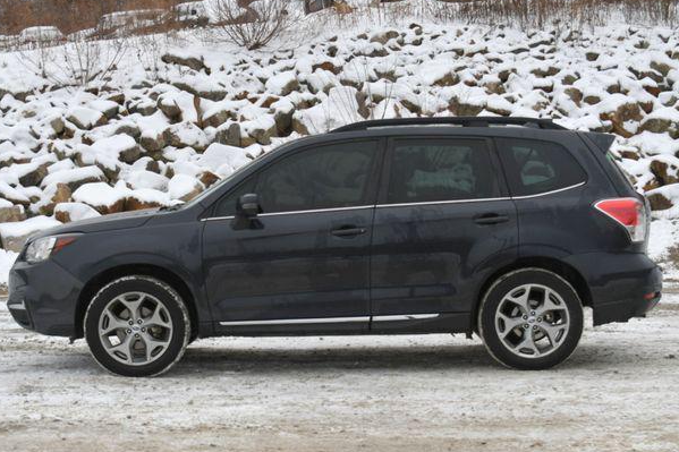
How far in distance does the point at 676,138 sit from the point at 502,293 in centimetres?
1335

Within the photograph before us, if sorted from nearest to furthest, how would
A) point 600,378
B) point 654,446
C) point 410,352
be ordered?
point 654,446 < point 600,378 < point 410,352

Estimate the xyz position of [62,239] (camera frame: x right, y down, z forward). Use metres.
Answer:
(-1.93, 0.09, 7.22)

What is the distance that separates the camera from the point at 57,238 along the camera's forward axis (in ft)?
23.7

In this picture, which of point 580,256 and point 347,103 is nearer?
point 580,256

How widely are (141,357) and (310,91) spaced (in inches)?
555

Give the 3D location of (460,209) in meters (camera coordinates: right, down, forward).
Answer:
(0.83, -0.12, 7.07)

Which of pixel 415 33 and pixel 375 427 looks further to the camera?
pixel 415 33

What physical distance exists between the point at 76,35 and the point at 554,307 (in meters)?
17.8

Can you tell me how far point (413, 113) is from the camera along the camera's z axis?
64.2ft

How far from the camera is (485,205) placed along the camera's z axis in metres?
7.09

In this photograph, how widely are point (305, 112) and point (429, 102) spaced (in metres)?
2.46

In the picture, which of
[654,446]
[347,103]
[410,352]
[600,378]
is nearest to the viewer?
[654,446]

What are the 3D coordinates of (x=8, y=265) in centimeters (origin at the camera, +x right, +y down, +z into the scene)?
(-442, 53, 1381)

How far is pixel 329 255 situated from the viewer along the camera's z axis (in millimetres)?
6996

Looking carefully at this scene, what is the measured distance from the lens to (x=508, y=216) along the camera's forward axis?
7.05 meters

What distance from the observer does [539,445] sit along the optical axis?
513 centimetres

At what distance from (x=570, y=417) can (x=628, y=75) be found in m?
16.3

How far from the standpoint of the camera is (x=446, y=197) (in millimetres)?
7132

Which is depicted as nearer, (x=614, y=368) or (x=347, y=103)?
(x=614, y=368)

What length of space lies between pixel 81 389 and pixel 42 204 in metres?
10.1

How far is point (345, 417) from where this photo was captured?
5.81m

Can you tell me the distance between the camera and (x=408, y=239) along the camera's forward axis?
701 centimetres
